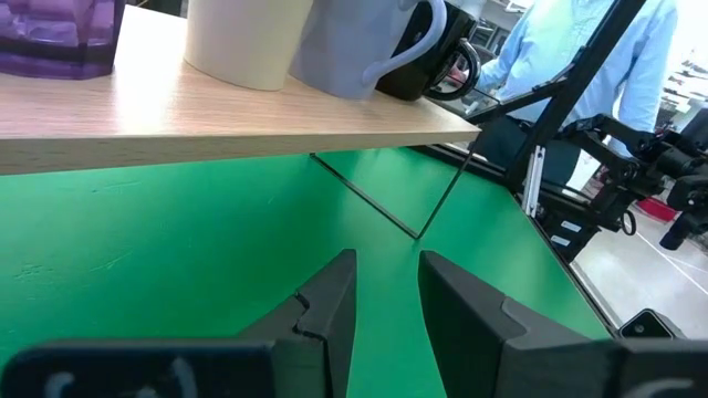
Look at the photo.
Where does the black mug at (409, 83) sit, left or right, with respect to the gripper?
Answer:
right
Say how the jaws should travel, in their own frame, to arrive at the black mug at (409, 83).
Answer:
right by 4.1 cm; up by 4.5 cm; forward by 27.7 cm
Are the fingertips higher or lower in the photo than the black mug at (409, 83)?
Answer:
lower
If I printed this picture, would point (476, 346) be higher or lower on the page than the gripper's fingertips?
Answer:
lower
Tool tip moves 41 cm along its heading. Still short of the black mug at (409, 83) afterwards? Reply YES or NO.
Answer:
NO
